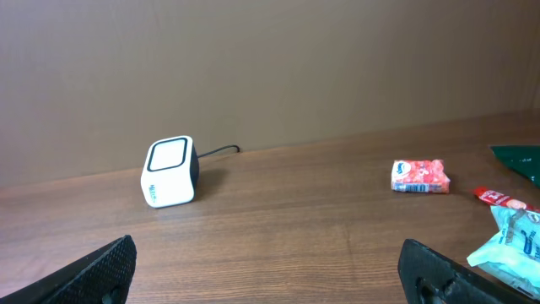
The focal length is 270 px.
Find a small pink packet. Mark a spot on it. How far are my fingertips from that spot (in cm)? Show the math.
Where the fingertips would meet: at (266, 251), depth: about 9.5 cm
Small pink packet: at (418, 176), depth: about 39.0 cm
Ahead = object depth - fingertip depth = 39.0 - 9.5 = 29.5 cm
Right of the fingertips: about 21.7 cm
Down from the fingertips: about 0.2 cm
Straight-line distance = sqrt(ahead^2 + right^2 + down^2) = sqrt(29.5^2 + 21.7^2 + 0.2^2) = 36.6 cm
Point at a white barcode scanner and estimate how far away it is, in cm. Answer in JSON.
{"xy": [170, 176], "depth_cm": 46.9}
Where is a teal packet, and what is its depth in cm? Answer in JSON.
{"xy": [518, 156], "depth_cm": 40.9}
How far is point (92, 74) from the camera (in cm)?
58.7
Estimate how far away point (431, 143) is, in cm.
51.8
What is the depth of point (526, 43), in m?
0.524
